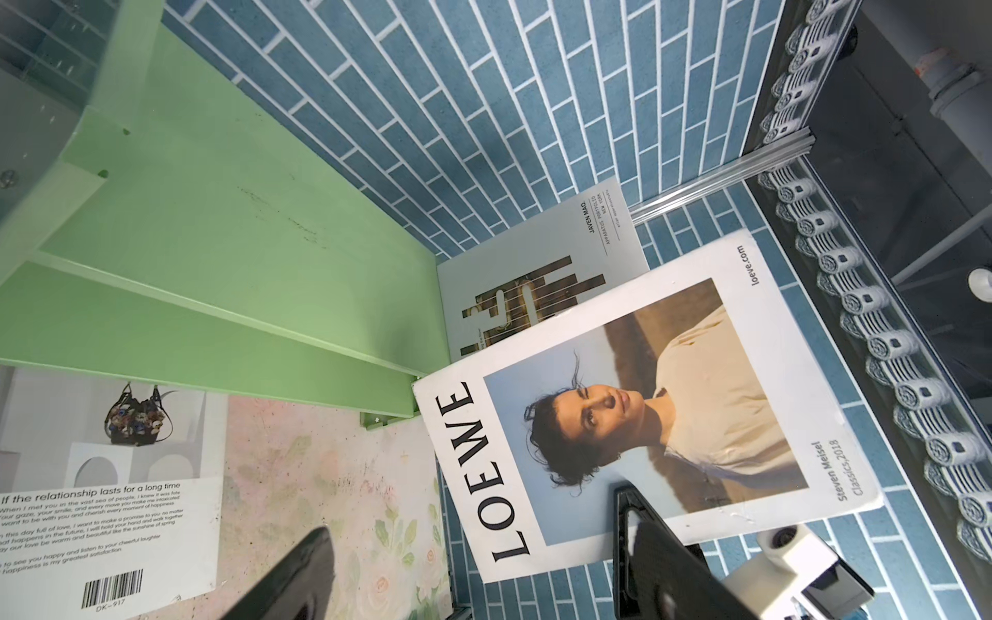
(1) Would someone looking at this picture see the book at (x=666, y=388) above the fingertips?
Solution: Yes.
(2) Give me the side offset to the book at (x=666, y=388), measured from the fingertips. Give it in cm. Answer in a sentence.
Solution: The off-center distance of the book at (x=666, y=388) from the gripper centerline is 12.9 cm right.
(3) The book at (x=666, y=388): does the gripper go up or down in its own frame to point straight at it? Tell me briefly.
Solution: It's down.
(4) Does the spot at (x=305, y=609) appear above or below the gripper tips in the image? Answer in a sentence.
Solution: In the image, the spot at (x=305, y=609) is below the gripper tips.
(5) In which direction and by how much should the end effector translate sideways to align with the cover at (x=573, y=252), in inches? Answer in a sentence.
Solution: The lateral offset of the cover at (x=573, y=252) from the gripper fingertips is 4.7 in right.
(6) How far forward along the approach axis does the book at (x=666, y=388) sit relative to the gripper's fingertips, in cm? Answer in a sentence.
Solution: Moving straight along its axis, the tool tip reaches the level of the book at (x=666, y=388) after 13.6 cm.
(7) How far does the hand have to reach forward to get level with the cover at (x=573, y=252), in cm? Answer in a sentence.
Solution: The remaining forward travel before the fingers are even with the cover at (x=573, y=252) is 37.2 cm.
